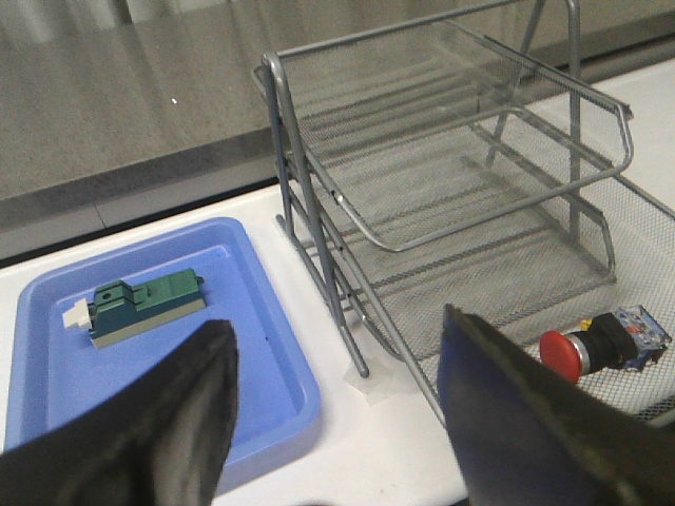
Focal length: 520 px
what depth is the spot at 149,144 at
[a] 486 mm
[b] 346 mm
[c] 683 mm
[c]

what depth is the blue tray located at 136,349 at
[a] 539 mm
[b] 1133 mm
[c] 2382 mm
[a]

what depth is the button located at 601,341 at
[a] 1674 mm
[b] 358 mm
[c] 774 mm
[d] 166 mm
[b]

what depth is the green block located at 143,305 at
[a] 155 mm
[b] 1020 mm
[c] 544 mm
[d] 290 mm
[c]

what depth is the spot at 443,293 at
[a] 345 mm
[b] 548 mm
[b]

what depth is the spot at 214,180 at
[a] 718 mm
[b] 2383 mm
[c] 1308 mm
[a]

